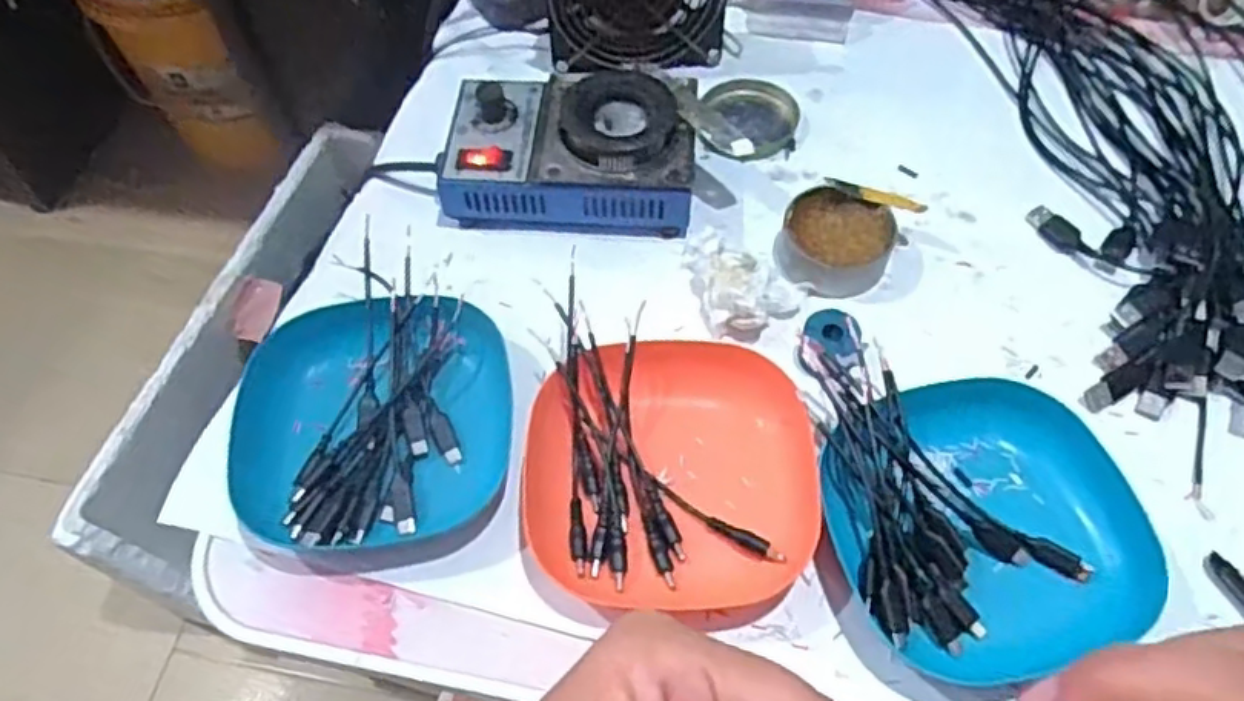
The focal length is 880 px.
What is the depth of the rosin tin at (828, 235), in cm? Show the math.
Edges: (782, 221), (888, 262)
Actual size: about 6.7 cm
Apparent size = sqrt((888 - 782)^2 + (262 - 221)^2) = 114 px
Depth = focal length * actual size / apparent size = 880 * 6.7 / 114 = 51.7 cm
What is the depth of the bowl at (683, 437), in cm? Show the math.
Edges: (522, 477), (819, 477)
Actual size: about 14.9 cm
Apparent size = 819 - 522 = 297 px
Depth = focal length * actual size / apparent size = 880 * 14.9 / 297 = 44.1 cm
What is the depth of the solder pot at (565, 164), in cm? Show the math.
Edges: (445, 144), (694, 157)
Actual size: about 15.3 cm
Apparent size = sqrt((694 - 445)^2 + (157 - 144)^2) = 249 px
Depth = focal length * actual size / apparent size = 880 * 15.3 / 249 = 54.1 cm
